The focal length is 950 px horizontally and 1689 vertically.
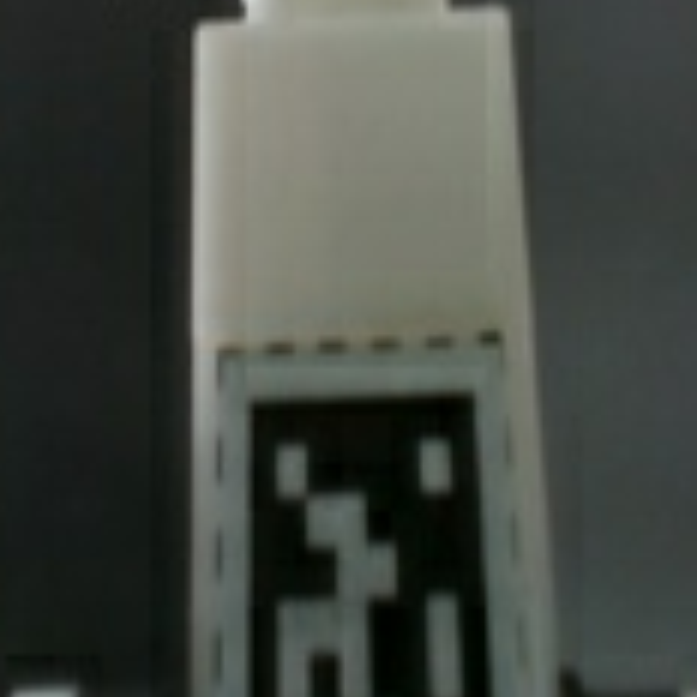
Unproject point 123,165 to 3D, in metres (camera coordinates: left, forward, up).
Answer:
(0.052, 0.214, 0.024)

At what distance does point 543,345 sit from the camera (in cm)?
27.1

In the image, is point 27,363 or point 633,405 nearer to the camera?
point 27,363

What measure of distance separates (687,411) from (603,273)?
0.059 m

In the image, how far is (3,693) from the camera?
0.344 metres

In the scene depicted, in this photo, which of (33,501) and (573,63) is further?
(33,501)

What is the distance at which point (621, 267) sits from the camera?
25.7 cm

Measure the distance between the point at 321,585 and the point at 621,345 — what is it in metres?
0.216

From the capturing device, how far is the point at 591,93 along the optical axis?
22.2cm

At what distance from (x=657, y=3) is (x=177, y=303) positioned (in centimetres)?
12.2

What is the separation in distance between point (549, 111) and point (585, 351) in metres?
0.065

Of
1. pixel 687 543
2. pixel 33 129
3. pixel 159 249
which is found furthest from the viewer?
pixel 687 543

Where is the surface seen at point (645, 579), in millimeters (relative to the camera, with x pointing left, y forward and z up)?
(-108, 356, -47)

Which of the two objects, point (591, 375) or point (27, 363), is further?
point (591, 375)

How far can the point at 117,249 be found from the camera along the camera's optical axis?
0.752ft

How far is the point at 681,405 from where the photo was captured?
296 millimetres

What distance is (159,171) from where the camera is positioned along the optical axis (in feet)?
0.713

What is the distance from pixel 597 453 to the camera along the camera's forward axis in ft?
1.000

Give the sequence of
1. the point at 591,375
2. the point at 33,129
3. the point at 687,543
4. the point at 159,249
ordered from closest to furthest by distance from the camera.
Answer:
1. the point at 33,129
2. the point at 159,249
3. the point at 591,375
4. the point at 687,543

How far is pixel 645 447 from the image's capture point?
0.307 metres

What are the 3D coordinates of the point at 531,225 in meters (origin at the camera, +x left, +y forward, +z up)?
(-0.047, 0.243, 0.018)

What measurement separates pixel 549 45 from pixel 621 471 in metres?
0.125

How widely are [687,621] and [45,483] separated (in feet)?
0.804
